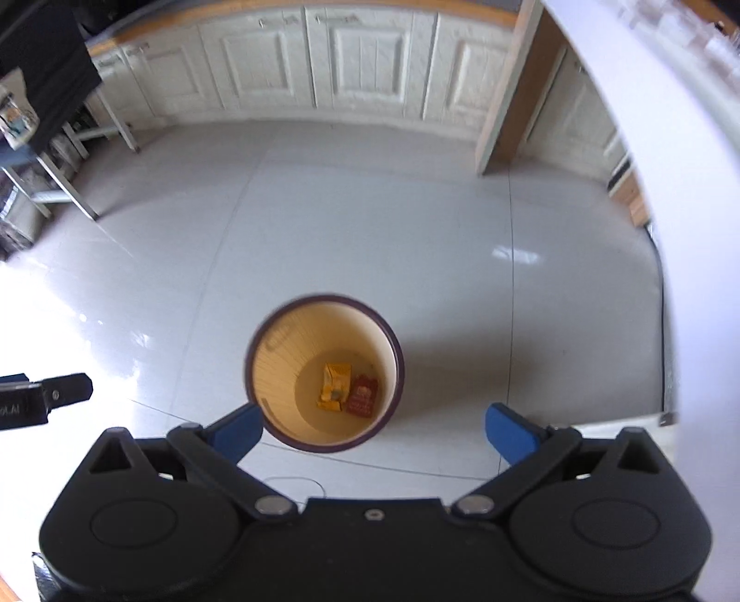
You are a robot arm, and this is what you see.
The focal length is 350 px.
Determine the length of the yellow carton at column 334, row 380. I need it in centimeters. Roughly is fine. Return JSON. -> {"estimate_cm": 10}
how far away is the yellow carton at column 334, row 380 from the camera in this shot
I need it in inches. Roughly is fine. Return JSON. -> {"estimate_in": 28}
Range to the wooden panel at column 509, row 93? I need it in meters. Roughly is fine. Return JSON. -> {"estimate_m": 0.64}
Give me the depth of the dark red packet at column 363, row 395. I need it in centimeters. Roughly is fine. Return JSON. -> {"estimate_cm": 70}
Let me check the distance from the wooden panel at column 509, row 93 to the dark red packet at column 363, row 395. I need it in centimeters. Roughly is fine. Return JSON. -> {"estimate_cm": 77}
